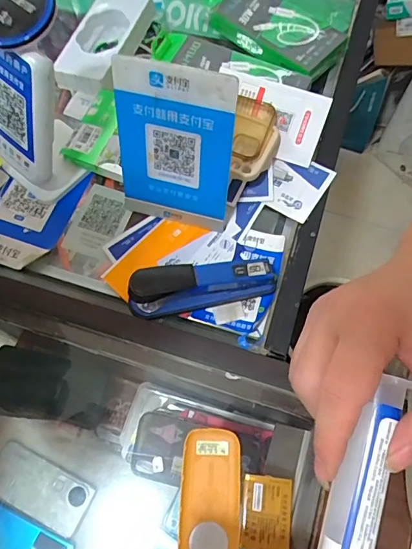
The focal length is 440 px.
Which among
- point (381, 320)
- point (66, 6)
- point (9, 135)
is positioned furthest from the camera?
point (66, 6)

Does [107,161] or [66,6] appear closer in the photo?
[107,161]

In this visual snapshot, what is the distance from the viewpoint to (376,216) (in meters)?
1.453

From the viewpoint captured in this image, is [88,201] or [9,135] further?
[88,201]

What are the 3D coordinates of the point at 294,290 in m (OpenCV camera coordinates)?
(0.096, 0.017, 0.476)

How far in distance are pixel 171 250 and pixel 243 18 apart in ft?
1.071

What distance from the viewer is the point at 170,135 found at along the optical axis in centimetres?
43.4

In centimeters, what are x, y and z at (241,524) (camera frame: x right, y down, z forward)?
(3.1, 21.7, 38.2)

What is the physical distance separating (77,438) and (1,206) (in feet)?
1.165

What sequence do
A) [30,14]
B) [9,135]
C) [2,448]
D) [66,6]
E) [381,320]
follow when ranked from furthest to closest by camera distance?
[66,6], [2,448], [9,135], [30,14], [381,320]

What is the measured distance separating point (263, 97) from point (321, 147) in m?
0.154

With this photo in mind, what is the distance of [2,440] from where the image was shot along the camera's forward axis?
26.58 inches

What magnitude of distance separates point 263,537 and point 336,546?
19.3 cm

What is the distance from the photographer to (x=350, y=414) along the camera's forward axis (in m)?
0.212

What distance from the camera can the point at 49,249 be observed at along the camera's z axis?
1.657 feet

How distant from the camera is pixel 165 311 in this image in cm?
46.3

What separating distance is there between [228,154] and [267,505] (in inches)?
12.86

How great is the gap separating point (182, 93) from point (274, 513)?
0.381m

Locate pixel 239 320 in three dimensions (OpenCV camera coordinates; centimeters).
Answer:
(3.5, 4.8, 46.4)

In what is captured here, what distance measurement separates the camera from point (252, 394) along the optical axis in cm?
43.9

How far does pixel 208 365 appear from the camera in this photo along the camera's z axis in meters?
0.444

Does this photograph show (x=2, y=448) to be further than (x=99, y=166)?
Yes

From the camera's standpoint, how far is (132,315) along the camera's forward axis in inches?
18.26
